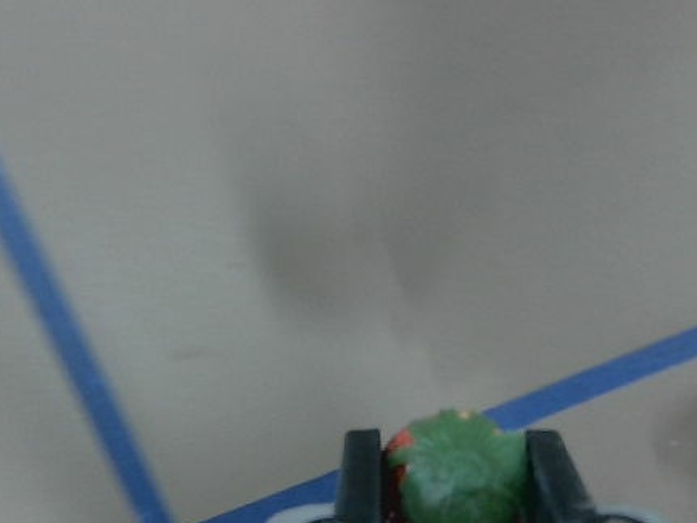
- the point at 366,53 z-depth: 0.21 meters
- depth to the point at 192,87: 0.21 meters
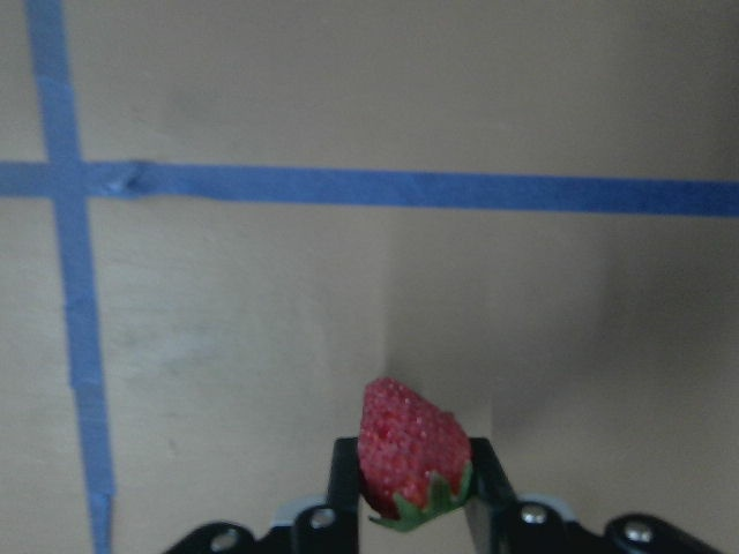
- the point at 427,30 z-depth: 0.14 meters
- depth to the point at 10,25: 0.14 meters
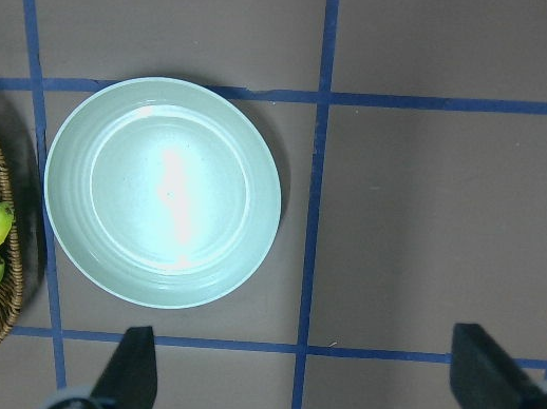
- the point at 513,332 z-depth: 0.46 meters
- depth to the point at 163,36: 0.39 meters
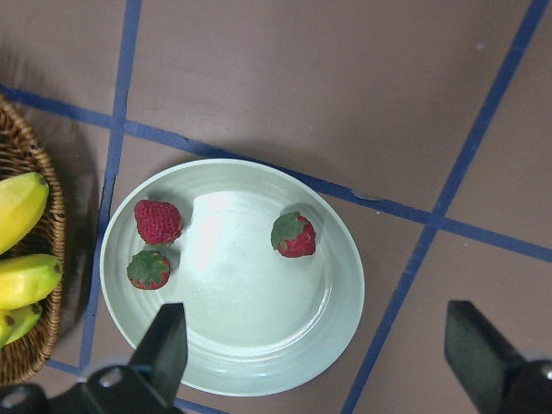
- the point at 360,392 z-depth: 0.37 meters
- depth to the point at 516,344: 0.33 meters
